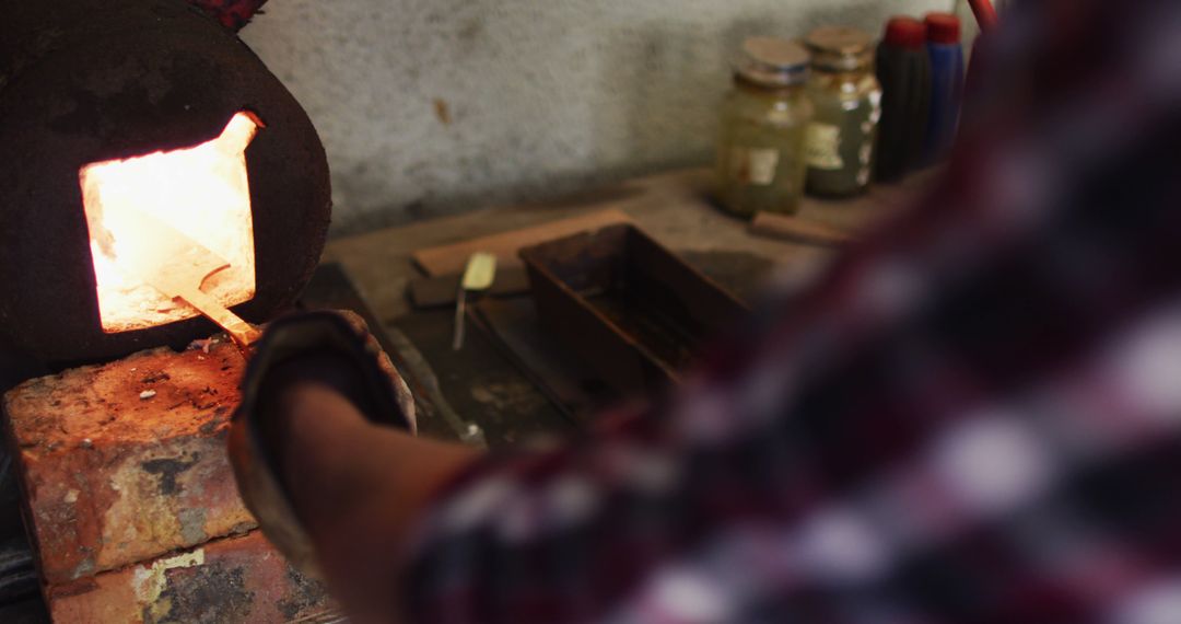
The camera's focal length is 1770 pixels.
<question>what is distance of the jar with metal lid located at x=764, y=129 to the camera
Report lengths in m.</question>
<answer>1.85 m, roughly.</answer>
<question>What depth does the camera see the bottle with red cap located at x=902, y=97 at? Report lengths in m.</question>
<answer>Estimated at 1.97 m.</answer>
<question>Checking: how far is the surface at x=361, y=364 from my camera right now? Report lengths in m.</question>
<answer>The depth is 1.09 m.</answer>
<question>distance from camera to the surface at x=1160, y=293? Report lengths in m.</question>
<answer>0.85 m from the camera.</answer>
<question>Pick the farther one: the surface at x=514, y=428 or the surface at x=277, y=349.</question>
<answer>the surface at x=514, y=428</answer>
